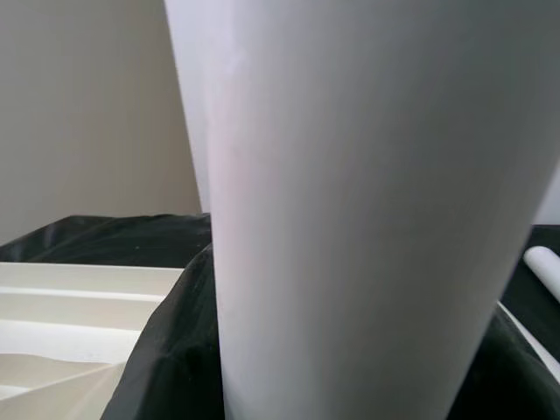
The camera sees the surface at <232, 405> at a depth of 0.061 m.
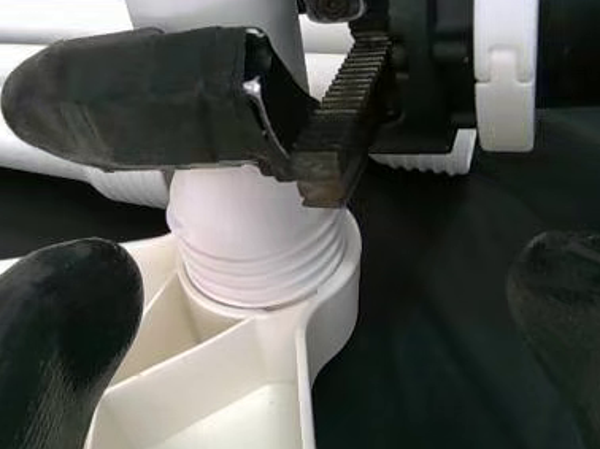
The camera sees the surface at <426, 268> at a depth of 0.220 m.
